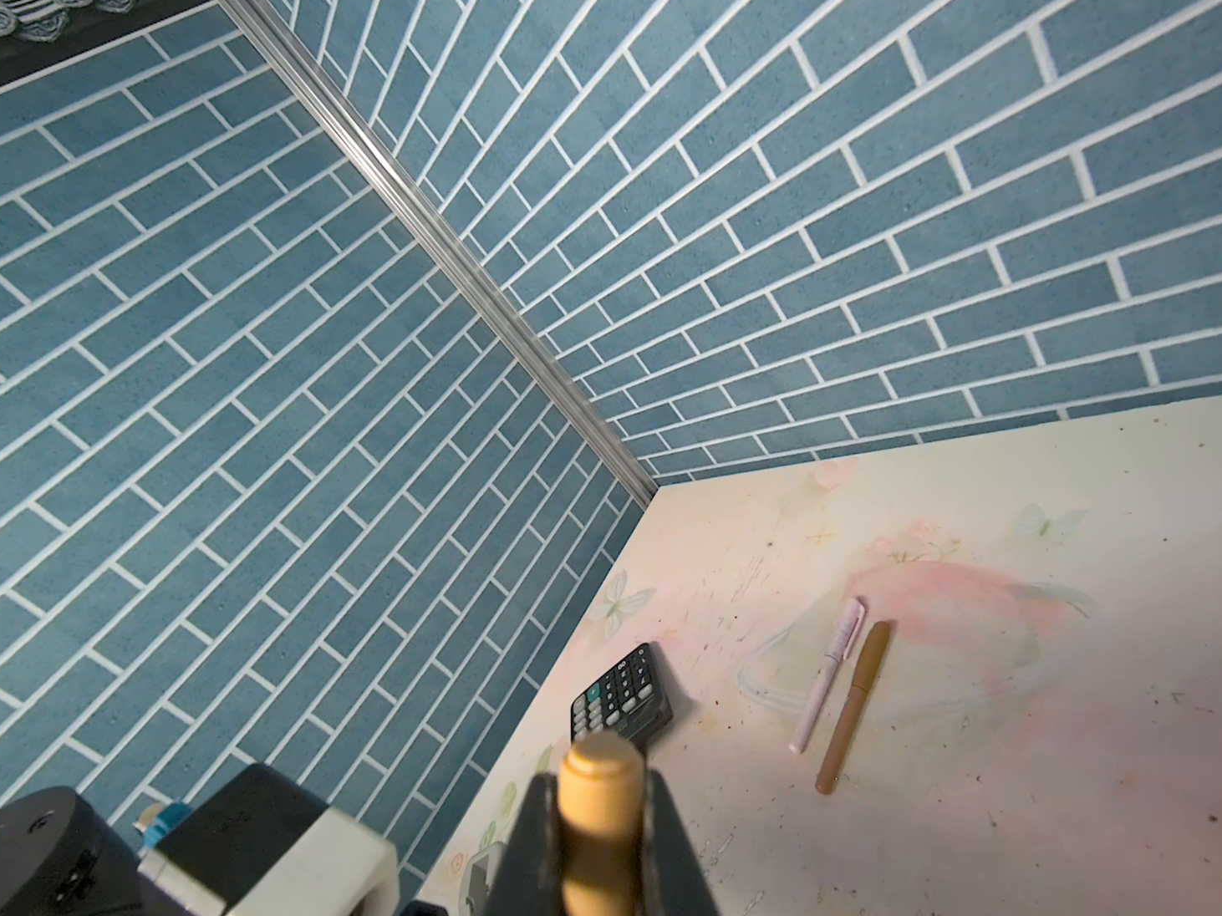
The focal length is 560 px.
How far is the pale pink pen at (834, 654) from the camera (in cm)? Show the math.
Real size ≈ 13.6 cm
Edge pixels: (792, 751), (859, 600)
Size in the image = √((859 - 792)² + (751 - 600)²) = 165 px
Depth = focal length · real size / size in the image = 560 · 13.6 / 165 = 46.2 cm
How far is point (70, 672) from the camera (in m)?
0.54
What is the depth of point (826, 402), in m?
0.64
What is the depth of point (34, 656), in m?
0.52
